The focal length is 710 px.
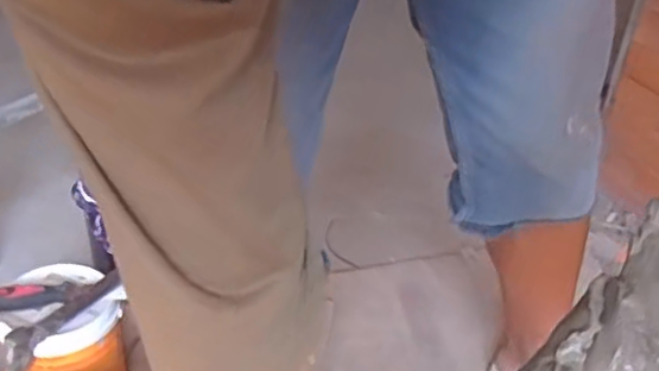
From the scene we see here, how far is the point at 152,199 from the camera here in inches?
11.14

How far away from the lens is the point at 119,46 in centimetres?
23.7

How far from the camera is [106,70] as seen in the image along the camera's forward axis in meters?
0.24

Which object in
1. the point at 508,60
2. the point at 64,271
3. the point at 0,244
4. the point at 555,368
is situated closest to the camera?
the point at 555,368

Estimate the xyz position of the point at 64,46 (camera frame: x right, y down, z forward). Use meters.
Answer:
(-0.089, -0.046, 0.235)

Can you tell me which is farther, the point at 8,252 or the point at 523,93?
the point at 8,252

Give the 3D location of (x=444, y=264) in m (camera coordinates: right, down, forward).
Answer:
(0.198, 0.139, 1.263)

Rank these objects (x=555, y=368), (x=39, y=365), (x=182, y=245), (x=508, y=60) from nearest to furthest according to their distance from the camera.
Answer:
(x=182, y=245) < (x=555, y=368) < (x=508, y=60) < (x=39, y=365)

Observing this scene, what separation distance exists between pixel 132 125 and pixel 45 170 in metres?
1.20

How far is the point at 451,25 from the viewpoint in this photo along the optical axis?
612 mm

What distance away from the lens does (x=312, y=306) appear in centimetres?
33.7

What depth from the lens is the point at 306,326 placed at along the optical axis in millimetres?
333

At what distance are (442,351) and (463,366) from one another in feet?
0.13

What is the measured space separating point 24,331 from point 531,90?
61.3 centimetres

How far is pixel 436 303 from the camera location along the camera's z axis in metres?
1.21

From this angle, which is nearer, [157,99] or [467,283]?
[157,99]

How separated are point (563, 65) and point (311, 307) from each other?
1.319ft

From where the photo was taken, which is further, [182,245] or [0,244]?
[0,244]

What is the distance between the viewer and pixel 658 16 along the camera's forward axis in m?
1.18

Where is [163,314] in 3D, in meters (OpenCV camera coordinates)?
(-0.074, 0.058, 0.311)

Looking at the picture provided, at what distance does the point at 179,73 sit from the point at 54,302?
72.1 cm

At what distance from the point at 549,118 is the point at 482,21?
0.420 feet

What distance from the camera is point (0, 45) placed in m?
2.19
